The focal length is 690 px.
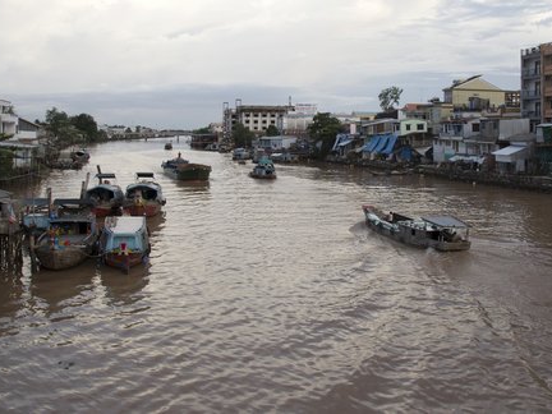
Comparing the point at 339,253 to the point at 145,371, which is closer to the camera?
the point at 145,371

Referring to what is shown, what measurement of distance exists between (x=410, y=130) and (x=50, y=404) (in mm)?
56879

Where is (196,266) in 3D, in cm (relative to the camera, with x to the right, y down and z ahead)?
(-244, 183, 2125)

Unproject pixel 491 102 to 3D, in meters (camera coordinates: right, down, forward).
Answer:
(21.67, -10.48, 68.08)

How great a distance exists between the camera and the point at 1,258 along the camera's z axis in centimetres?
2005

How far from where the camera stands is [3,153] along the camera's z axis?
40.7m

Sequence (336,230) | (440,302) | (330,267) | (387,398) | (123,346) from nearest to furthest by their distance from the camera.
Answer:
1. (387,398)
2. (123,346)
3. (440,302)
4. (330,267)
5. (336,230)

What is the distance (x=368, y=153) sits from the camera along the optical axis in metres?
72.5

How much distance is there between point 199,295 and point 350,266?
536 centimetres

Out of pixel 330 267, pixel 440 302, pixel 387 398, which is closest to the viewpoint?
pixel 387 398

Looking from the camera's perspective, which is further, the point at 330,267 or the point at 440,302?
the point at 330,267

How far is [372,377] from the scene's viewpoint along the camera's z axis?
11920mm

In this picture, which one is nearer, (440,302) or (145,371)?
(145,371)

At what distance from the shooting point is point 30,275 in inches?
777

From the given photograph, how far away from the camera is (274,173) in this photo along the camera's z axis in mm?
56397

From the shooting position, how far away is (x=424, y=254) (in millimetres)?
22090

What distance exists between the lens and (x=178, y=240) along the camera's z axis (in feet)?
85.1

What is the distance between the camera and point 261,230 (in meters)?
28.3

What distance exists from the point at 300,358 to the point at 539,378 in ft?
14.1

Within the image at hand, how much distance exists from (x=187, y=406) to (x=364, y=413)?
282cm

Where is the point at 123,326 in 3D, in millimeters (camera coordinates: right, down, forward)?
(-3305, 2593, 15092)

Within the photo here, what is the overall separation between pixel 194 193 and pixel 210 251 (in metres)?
21.1

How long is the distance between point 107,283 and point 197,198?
888 inches
